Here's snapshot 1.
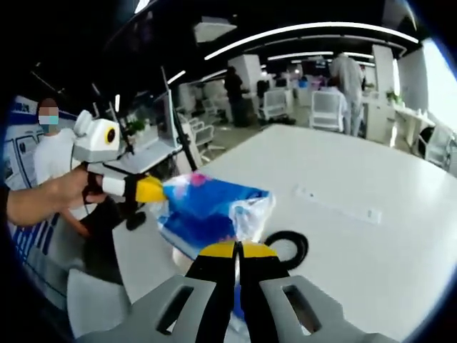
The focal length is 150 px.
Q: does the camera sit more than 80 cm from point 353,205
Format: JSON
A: {"result": false}
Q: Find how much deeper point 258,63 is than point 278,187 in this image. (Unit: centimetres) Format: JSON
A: {"result_cm": 334.5}
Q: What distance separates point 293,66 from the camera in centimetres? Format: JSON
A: {"result_cm": 300.0}
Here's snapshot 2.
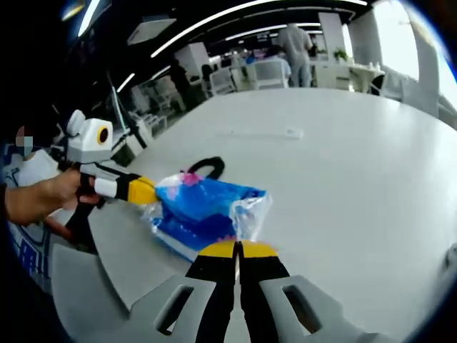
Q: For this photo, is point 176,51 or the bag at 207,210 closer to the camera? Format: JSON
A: {"result": "bag at 207,210"}
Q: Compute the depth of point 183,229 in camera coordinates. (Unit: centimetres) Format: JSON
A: {"result_cm": 15.3}
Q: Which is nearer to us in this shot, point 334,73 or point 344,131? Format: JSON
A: {"result": "point 344,131"}
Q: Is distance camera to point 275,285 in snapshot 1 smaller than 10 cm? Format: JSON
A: {"result": true}
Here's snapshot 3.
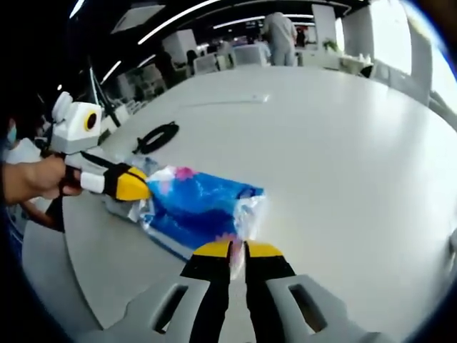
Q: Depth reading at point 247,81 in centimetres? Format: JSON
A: {"result_cm": 52.0}
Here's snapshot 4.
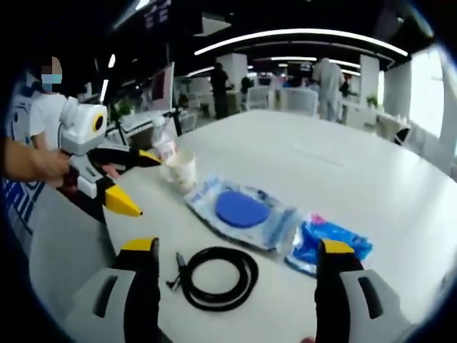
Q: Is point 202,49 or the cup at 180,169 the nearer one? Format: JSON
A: {"result": "cup at 180,169"}
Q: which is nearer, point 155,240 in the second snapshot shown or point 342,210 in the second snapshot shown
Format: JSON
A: {"result": "point 342,210 in the second snapshot shown"}
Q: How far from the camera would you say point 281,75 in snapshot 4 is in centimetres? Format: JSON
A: {"result_cm": 302.4}
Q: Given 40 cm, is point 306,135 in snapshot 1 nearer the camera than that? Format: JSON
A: {"result": false}
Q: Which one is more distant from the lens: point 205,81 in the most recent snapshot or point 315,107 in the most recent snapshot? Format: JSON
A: {"result": "point 205,81 in the most recent snapshot"}
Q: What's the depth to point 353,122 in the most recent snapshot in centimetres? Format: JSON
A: {"result_cm": 212.0}
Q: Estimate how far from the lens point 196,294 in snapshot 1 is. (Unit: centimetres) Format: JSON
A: {"result_cm": 4.5}
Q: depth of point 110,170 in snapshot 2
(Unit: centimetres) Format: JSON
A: {"result_cm": 16.9}
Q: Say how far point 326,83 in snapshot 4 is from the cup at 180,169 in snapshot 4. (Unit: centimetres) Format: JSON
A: {"result_cm": 263.9}
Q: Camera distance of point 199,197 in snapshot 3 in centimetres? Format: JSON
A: {"result_cm": 17.0}
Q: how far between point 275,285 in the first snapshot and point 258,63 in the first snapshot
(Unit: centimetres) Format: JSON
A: {"result_cm": 521.8}
